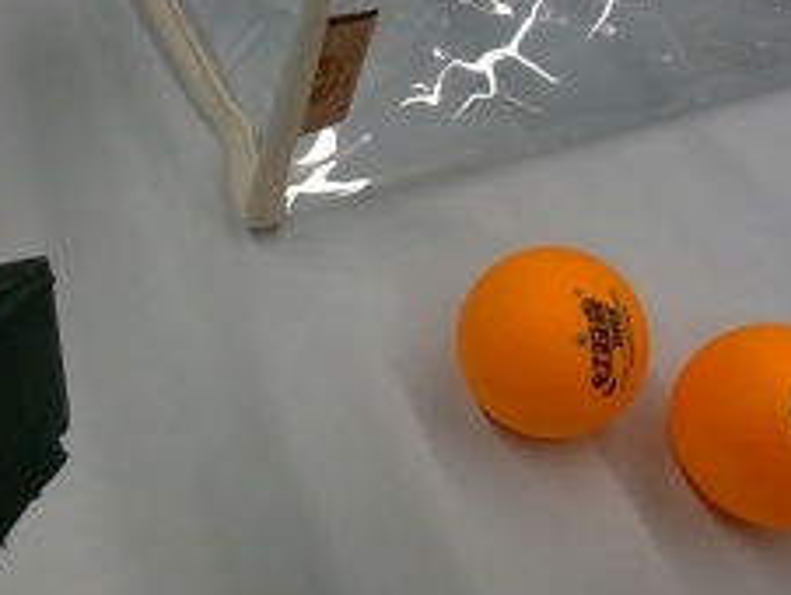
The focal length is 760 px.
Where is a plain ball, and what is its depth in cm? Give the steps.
Location: (750, 425)
Endpoints: (720, 337), (788, 528)
Size in pixels = √((788 − 720)² + (528 − 337)²) = 203 px
Physical size ≈ 3.8 cm
Depth = focal length × physical size ÷ size in pixels = 760 × 3.8 ÷ 203 = 14.2 cm
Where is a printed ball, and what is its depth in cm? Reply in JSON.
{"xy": [554, 341], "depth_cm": 14.6}
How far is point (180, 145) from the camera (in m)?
0.221
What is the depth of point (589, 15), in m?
0.268
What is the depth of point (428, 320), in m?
0.187
